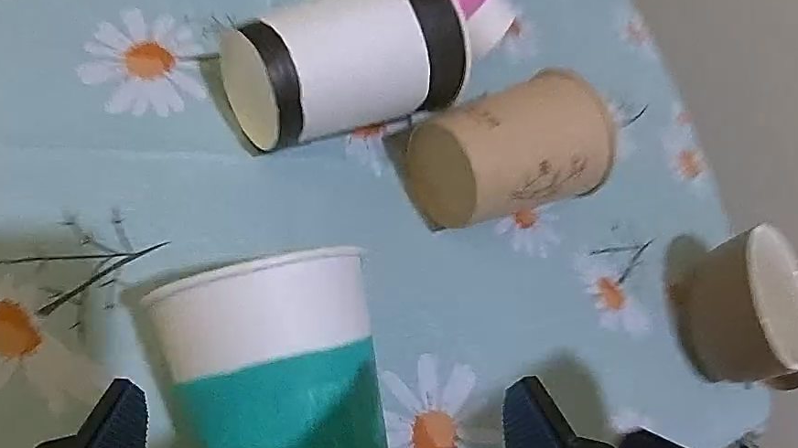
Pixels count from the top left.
Operator: If you had to point to where the plain brown cup at pixel (536, 142) is, would you point left or right of centre?
Robot: Right.
Operator: Is the plain brown cup at pixel (536, 142) closest to the right or left edge of the photo?
Robot: Right.
Operator: Does the teal-sleeved cup at pixel (267, 345) fail to be farther from the lens than the plain brown cup at pixel (536, 142)?
Robot: Yes.
